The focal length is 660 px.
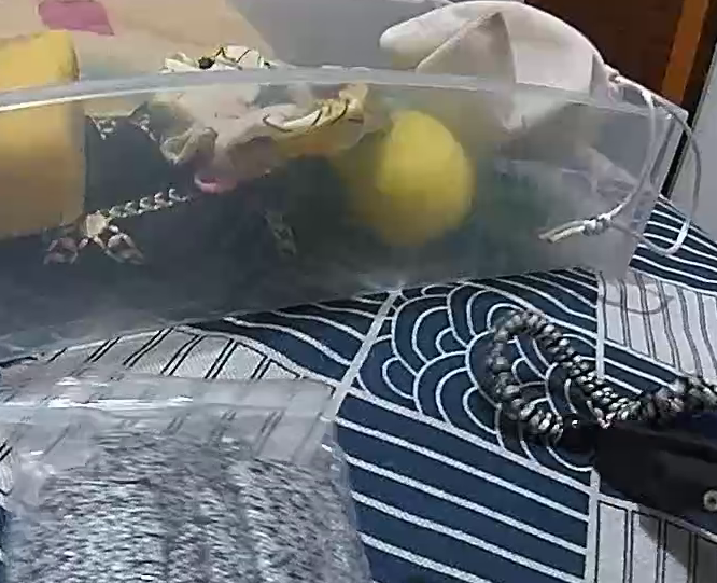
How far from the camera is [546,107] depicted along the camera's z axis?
0.646ft

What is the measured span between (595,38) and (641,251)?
6.530 feet

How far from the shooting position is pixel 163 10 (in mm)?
272

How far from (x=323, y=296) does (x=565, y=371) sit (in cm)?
7.9

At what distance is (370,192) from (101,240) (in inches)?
2.94

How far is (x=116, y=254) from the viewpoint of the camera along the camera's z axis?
6.11 inches

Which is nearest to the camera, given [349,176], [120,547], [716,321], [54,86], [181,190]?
[120,547]

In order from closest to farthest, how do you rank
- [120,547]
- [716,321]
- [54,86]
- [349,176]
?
[120,547] → [54,86] → [349,176] → [716,321]

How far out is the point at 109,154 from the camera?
0.453 ft

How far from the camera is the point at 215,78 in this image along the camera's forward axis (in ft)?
0.459

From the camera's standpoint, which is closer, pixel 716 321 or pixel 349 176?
pixel 349 176

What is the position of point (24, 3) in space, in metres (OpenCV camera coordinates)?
(-0.129, -0.127, 0.234)

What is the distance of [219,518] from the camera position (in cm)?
10.5

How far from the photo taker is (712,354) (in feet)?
0.782

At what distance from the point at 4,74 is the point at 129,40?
0.127 metres

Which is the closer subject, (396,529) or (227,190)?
(396,529)

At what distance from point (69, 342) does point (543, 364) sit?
0.140 m

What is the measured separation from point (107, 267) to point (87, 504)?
71mm

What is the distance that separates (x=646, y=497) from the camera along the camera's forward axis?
158 mm

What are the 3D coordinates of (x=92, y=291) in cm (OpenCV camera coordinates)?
(-6.6, -0.1, 15.7)

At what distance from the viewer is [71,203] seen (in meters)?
0.140

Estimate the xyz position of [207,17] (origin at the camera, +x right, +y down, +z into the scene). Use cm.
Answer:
(-6.3, -12.9, 28.5)

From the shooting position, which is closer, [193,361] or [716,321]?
[193,361]
